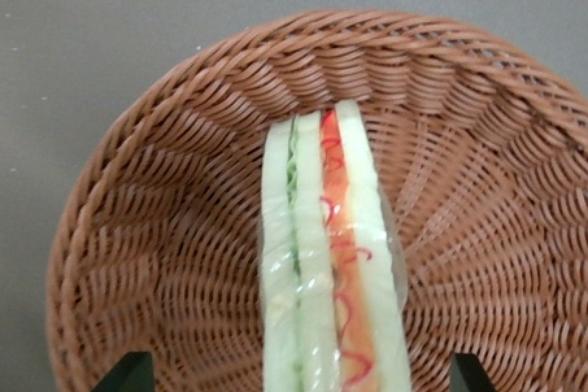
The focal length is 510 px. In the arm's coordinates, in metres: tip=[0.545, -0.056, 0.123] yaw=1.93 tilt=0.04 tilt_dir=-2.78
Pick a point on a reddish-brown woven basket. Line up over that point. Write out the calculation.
Reddish-brown woven basket: at (526, 212)
Where the gripper would land: (307, 356)
Offset right in the image ≈ 0.111 m
Offset up in the image ≈ 0.031 m
Image right, in the arm's axes = (cos(yaw), sin(yaw)) = (cos(1.93), sin(1.93)) = (-0.352, 0.936)
Image up, in the arm's axes = (-sin(yaw), cos(yaw)) = (-0.936, -0.352)
Move = offset right × image right + offset up × image up = 0.111 × (-0.352, 0.936) + 0.031 × (-0.936, -0.352) = (-0.068, 0.093) m
Goal = tip + move = (0.545, -0.056) + (-0.068, 0.093) = (0.477, 0.037) m
Distance to move = √((-0.068)² + 0.093²) = 0.115 m
Lined up before the move (within 0.02 m)? 0.115 ≥ 0.02, so no
